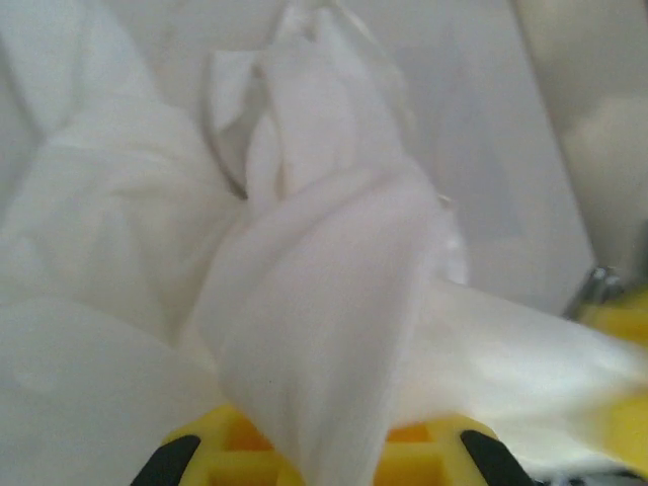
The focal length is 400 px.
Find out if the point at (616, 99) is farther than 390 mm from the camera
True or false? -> true
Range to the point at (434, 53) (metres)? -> 0.412 m
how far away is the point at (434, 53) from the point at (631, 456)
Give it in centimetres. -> 40.6 cm
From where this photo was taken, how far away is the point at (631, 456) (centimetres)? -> 9.4 cm
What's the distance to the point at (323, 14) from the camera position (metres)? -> 0.323 m
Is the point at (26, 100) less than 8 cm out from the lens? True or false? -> false
